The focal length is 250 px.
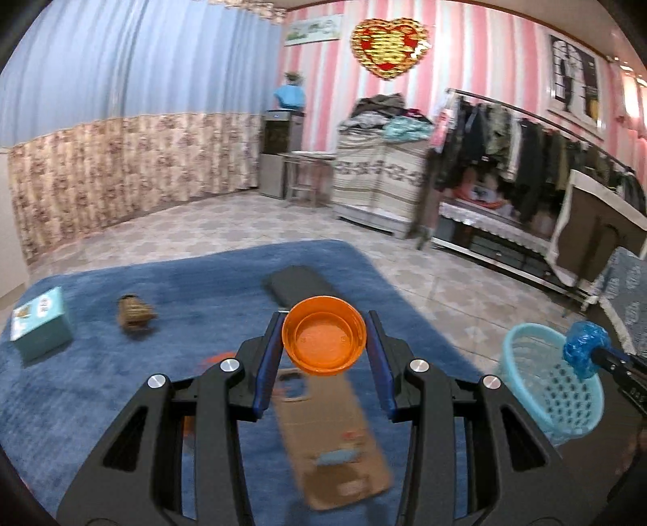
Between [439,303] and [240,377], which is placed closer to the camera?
[240,377]

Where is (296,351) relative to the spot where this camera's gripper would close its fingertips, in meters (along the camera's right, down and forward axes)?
(-0.013, 0.009, -0.019)

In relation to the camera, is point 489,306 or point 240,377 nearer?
point 240,377

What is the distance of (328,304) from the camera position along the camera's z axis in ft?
0.40

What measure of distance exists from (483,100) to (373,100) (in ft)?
3.17

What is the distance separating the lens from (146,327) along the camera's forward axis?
0.25m

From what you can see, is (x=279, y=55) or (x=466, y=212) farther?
(x=279, y=55)

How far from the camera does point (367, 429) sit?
0.596 ft

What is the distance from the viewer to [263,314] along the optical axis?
31.6 centimetres

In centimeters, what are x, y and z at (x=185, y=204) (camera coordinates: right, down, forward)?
(-143.4, -54.8, 227.0)

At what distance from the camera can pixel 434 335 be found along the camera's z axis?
12.10 inches

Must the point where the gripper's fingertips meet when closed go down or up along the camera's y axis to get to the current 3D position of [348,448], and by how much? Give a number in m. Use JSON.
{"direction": "down", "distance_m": 0.125}

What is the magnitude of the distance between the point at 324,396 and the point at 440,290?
4.471 ft

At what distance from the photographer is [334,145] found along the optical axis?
2532 millimetres

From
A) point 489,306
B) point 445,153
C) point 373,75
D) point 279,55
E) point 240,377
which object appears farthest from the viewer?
point 279,55

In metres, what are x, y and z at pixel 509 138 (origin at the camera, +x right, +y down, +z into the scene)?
(1.338, -0.861, 1.273)

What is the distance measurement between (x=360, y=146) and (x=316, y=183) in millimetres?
822

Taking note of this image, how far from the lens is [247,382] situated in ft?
0.23

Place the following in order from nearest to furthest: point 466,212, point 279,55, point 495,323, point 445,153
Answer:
point 495,323 → point 445,153 → point 466,212 → point 279,55

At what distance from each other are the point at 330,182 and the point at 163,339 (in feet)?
8.08

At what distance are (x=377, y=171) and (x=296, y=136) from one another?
3.879ft

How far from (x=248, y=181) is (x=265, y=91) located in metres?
1.15

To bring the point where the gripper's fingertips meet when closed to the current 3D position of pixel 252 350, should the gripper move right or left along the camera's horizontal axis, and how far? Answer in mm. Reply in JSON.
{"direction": "left", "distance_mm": 27}

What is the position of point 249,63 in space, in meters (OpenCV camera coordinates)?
(-0.832, -2.189, 2.101)

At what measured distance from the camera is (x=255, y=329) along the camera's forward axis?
0.947 feet

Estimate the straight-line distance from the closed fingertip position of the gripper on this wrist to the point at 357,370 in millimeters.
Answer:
154

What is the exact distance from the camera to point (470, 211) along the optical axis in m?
1.73
